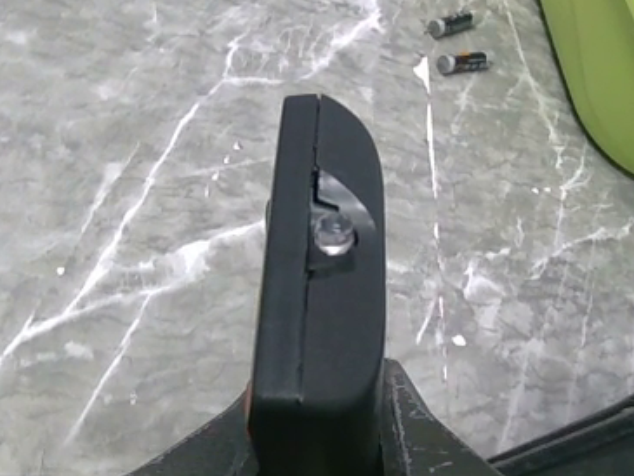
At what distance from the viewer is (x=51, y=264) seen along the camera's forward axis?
0.24 m

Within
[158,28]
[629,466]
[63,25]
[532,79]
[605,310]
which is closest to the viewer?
[629,466]

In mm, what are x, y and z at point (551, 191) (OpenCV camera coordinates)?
(134, -26, 382)

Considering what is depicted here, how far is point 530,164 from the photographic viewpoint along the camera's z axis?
385 mm

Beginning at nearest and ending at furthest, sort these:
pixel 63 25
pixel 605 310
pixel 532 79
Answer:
pixel 63 25, pixel 605 310, pixel 532 79

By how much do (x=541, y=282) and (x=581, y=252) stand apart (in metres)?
0.04

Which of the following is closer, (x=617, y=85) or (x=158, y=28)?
(x=158, y=28)

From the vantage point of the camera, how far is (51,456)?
206 millimetres

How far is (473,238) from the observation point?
33.3 cm

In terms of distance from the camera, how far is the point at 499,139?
383mm

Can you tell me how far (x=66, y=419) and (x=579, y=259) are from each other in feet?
0.89

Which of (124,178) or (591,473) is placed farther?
(124,178)

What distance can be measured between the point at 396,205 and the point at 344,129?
0.777 ft

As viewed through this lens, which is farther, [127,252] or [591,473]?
[127,252]

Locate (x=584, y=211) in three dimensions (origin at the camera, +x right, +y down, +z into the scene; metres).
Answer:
(0.155, -0.016, 0.386)

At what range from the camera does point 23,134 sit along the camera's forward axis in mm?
257

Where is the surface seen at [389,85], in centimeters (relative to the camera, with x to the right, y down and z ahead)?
(3.9, -8.0, 36.4)

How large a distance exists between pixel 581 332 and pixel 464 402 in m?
0.09

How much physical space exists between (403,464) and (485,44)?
0.38 metres

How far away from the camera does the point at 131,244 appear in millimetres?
253

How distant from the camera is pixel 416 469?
8.4cm

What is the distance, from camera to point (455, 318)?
0.30 metres

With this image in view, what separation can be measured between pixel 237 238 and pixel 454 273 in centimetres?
10.6
